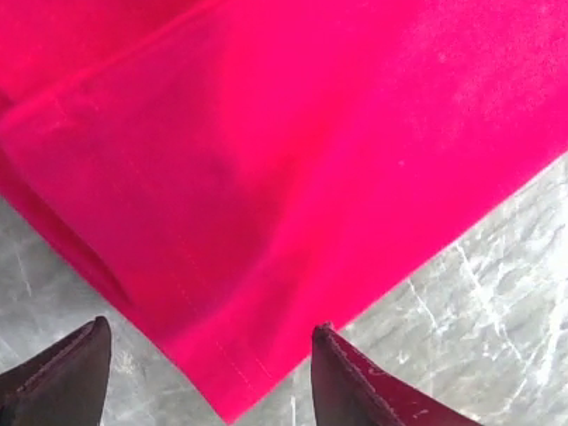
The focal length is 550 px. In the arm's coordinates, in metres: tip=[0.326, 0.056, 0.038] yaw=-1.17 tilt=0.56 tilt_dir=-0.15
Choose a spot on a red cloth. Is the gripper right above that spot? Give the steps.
Red cloth: pixel (243, 124)
Going straight down, the gripper lands at: (188, 298)
Offset right in the picture: about 0.016 m
Offset up in the picture: about 0.052 m
Picture right, in the arm's axes = (cos(yaw), sin(yaw)) = (cos(-1.17), sin(-1.17)) = (0.390, -0.921)
Picture up, in the arm's axes = (-sin(yaw), cos(yaw)) = (0.921, 0.390)
Move = offset right * picture right + offset up * picture up = 0.016 * (0.390, -0.921) + 0.052 * (0.921, 0.390) = (0.054, 0.006) m
Target = tip + move = (0.326, 0.056) + (0.054, 0.006) = (0.380, 0.062) m
Distance to move = sqrt(0.054^2 + 0.006^2) = 0.054 m
Lined up (within 0.02 m)? 0.054 >= 0.02, so no
